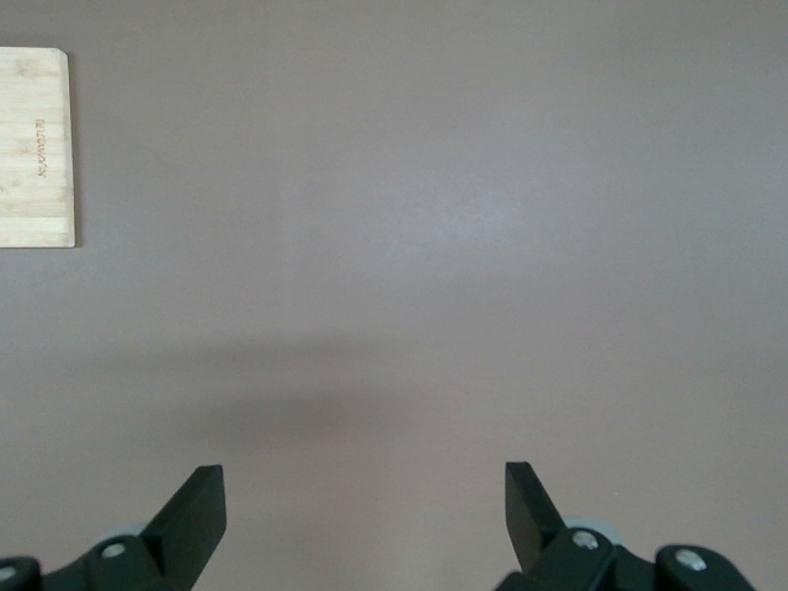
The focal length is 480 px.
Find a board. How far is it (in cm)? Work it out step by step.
Position in the image: (37, 166)
Edges: (37, 48), (37, 246)
Size in the image = 246 − 48 = 198 px
Real size ≈ 24.2 cm
Distance from the camera = focal length × real size / size in the image = 480 × 24.2 / 198 = 58.7 cm
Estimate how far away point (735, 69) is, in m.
0.611
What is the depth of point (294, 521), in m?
0.631
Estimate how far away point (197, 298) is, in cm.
61.1
